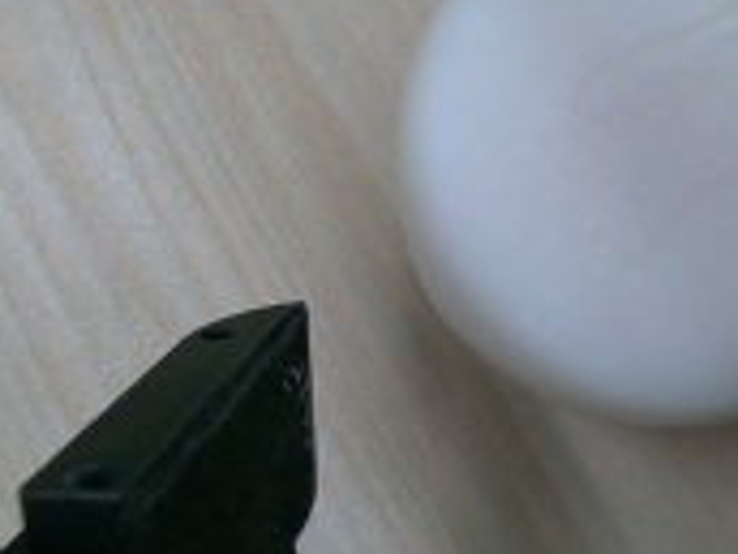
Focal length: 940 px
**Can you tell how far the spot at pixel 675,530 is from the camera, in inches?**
The camera is 5.1 in from the spot at pixel 675,530.

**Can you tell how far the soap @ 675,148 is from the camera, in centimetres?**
9.9 cm from the camera.

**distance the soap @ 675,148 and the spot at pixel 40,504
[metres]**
Somewhere around 0.070 m.

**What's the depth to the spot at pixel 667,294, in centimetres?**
9.8 cm.

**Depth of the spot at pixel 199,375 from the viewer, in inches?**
Depth: 3.2 in.

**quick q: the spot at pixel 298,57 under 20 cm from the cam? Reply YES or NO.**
YES

